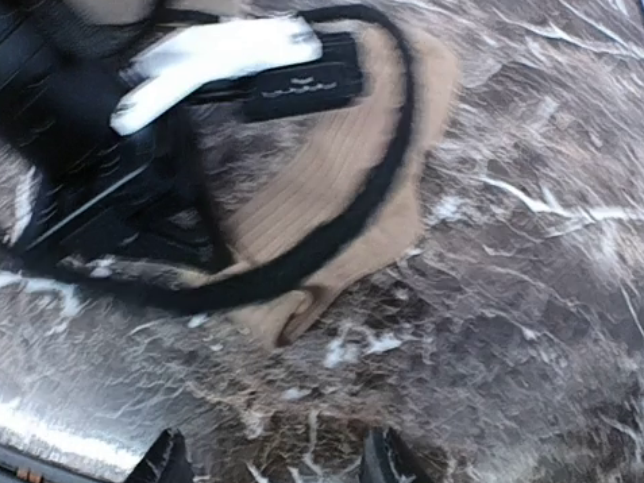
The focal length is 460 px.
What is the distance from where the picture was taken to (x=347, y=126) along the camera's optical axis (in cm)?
28.4

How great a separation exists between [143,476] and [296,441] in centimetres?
17.2

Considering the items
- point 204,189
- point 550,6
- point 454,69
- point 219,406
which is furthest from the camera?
point 550,6

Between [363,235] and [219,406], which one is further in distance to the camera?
[363,235]

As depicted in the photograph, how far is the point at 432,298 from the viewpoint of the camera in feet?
0.861

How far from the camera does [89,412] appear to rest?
220 millimetres

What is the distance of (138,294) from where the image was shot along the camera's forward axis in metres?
0.241

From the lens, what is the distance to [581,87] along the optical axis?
0.326m

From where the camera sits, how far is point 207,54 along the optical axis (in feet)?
0.506

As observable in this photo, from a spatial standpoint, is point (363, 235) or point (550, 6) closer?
point (363, 235)

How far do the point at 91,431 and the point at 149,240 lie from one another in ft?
0.378

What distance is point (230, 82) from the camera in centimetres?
16.9

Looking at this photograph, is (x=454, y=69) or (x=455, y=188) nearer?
(x=455, y=188)

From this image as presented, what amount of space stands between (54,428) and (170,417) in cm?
7.0

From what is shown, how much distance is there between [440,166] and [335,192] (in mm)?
72

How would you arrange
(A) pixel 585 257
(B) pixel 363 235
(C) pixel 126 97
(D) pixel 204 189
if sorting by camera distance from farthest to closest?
(A) pixel 585 257, (B) pixel 363 235, (D) pixel 204 189, (C) pixel 126 97

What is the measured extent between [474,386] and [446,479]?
0.057m

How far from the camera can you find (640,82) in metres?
0.342

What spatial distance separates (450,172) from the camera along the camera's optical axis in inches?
11.25

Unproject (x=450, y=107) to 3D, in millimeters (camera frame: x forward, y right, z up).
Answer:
(299, 88, 90)

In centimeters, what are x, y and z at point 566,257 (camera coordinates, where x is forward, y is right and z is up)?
(28.3, 16.5, -1.1)

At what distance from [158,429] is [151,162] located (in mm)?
155

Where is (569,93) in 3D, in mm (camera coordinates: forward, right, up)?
(321, 199, 115)
